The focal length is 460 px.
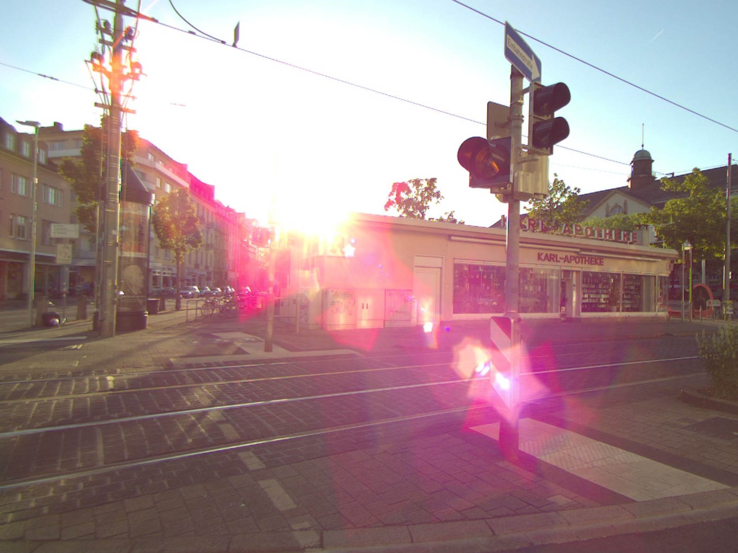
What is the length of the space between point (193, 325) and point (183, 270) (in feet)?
221

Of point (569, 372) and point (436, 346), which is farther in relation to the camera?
point (436, 346)

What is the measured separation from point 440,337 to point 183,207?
21.9 metres

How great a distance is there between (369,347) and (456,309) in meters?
9.60

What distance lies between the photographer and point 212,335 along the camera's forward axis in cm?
1222

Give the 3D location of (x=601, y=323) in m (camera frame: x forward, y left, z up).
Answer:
(20.38, -10.69, -2.09)

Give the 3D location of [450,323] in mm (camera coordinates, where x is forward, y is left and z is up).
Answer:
(18372, -3313, -1832)

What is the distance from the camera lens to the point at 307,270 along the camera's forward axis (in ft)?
57.1

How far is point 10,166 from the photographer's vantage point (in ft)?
126

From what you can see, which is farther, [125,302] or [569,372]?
[125,302]

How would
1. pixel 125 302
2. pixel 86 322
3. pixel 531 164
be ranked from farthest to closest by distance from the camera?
pixel 86 322 → pixel 125 302 → pixel 531 164

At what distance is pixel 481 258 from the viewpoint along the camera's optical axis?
64.5 feet

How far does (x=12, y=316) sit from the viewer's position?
20.3 meters

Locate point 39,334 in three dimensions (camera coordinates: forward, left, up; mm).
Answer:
(12848, 8788, -1494)

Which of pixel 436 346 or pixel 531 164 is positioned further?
pixel 436 346

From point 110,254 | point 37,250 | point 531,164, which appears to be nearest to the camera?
point 531,164

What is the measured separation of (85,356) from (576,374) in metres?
9.05

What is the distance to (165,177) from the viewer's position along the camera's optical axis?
69.7 metres

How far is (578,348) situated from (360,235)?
840 centimetres

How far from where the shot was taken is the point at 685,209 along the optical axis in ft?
96.2

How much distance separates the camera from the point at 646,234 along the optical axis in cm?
2787

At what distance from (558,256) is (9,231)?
4128cm

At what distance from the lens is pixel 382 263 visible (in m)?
17.3
